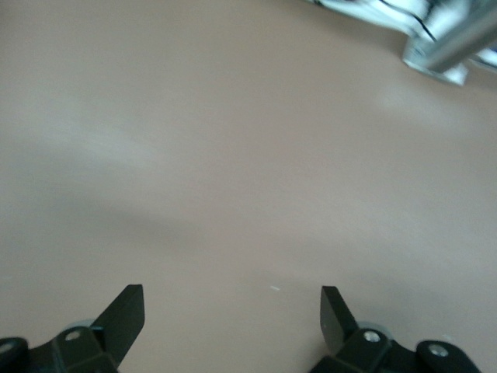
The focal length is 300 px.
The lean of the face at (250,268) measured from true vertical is 90°.
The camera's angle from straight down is 3°.
